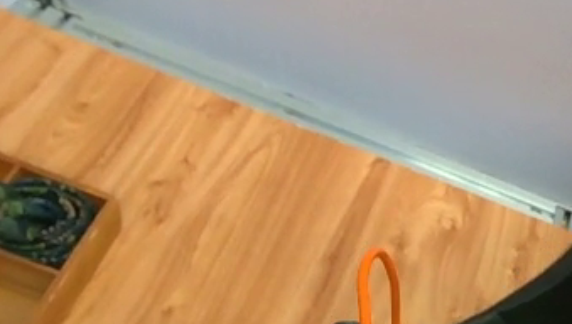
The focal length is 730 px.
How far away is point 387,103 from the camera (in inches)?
32.95

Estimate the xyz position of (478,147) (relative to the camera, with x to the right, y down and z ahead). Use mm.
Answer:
(222, -16, 829)

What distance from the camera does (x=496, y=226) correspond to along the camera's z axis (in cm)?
73.6

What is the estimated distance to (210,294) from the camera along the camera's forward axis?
25.38 inches

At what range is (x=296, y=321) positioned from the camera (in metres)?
0.636

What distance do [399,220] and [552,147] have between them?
20.4cm

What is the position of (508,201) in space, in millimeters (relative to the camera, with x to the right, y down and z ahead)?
(255, 45, 814)

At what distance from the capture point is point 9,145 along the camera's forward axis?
0.725 meters

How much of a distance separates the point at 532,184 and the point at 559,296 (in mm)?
534

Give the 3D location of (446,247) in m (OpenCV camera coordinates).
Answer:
(0.160, 0.085, 0.711)

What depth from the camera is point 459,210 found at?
0.746m

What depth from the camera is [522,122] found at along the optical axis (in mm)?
782

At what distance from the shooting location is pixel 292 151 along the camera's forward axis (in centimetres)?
76.9

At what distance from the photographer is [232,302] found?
0.642 m

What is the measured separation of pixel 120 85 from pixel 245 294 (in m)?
0.280

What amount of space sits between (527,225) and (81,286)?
44.2cm
